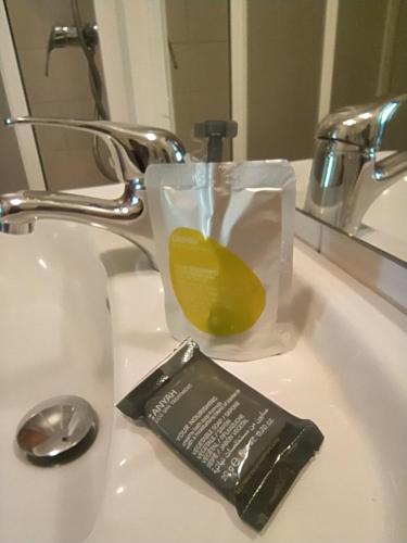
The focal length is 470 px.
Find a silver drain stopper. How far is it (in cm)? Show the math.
Location: (58, 430)
Opposite edges: (18, 446), (94, 413)
Span in the image = sqrt((94 - 18)^2 + (446 - 413)^2) = 83 px
True span ≈ 5.4 cm
Distance from the camera = focal length * true span / span in the image = 470 * 5.4 / 83 = 30.6 cm
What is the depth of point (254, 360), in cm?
26.1
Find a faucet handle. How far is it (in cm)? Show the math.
Location: (124, 143)
Opposite edges: (4, 120), (185, 156)
Span in the image = sqrt((185 - 4)^2 + (156 - 120)^2) = 185 px
True span ≈ 12.4 cm
Distance from the camera = focal length * true span / span in the image = 470 * 12.4 / 185 = 31.5 cm
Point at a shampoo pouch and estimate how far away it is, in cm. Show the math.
Location: (226, 254)
Opposite edges: (211, 163), (243, 358)
Span in the image = sqrt((243 - 211)^2 + (358 - 163)^2) = 198 px
True span ≈ 10.5 cm
Distance from the camera = focal length * true span / span in the image = 470 * 10.5 / 198 = 24.9 cm
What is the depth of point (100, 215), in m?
0.307
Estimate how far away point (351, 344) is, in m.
0.237
